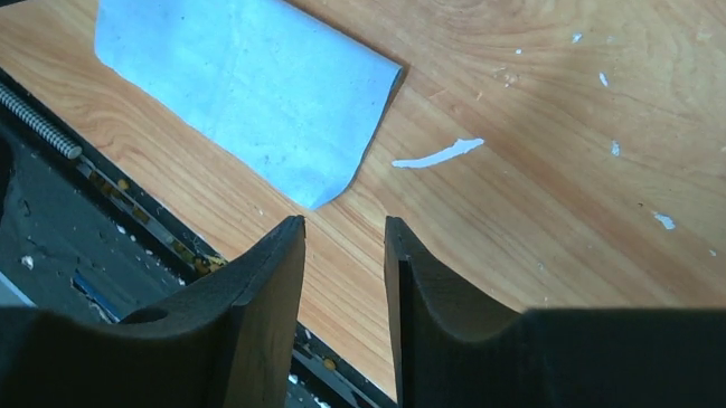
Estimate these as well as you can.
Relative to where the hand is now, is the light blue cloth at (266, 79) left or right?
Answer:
Left
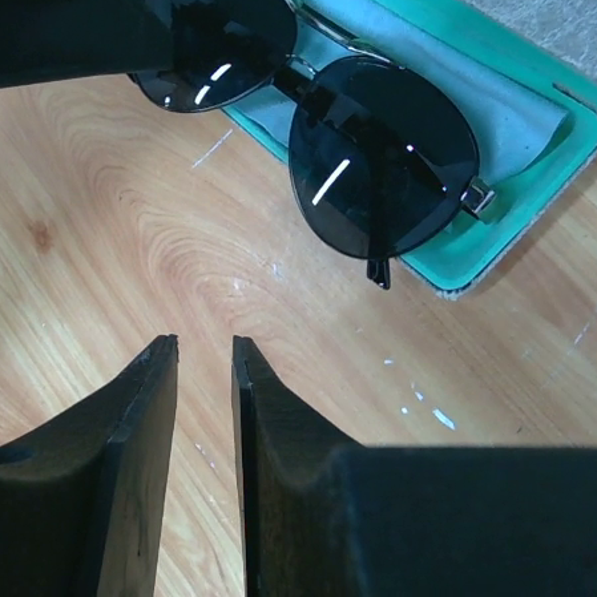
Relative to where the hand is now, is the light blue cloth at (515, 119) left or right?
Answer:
Right
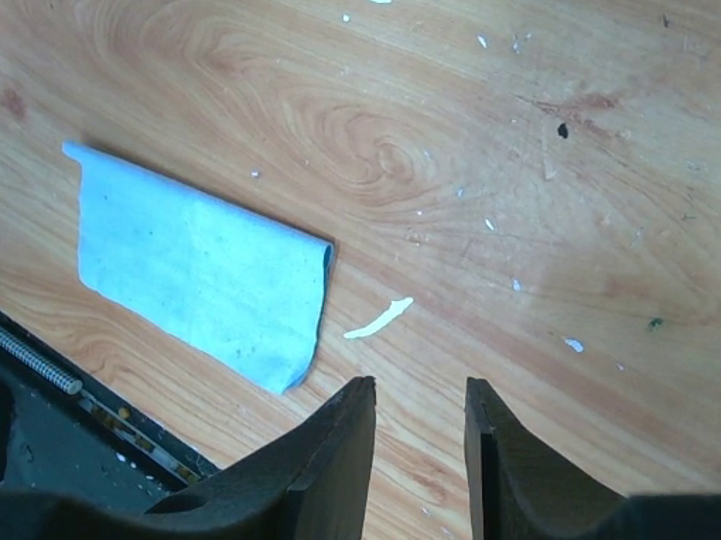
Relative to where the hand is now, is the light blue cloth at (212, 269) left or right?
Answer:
Left
